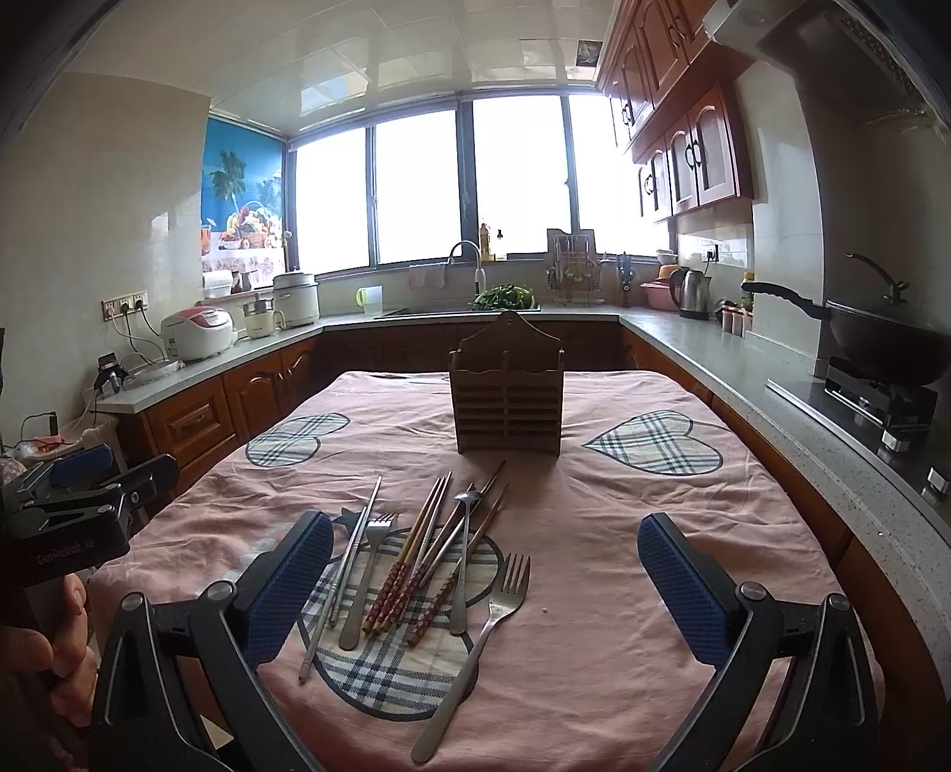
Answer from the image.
Prompt: Slicing the image top to bottom at a point between the rice cooker at pixel 197,333 and the small fork at pixel 366,579, would the small fork at pixel 366,579 be in the left or right half?
Response: right

Prompt: Mirror the photo across its vertical centre line. From the spoon at pixel 464,553, which way is the rice cooker at pixel 197,333 now, left or right?
Response: right

Prompt: Suppose wrapping paper unrolled sideways across the frame reached the spoon at pixel 464,553 first and the kettle at pixel 693,294 second. Which edge, left or right, did it start at?
Response: left

Prompt: Suppose the photo fades out column by column, beginning on the right. Is the kettle at pixel 693,294 gone before the middle of the picture?
Response: yes

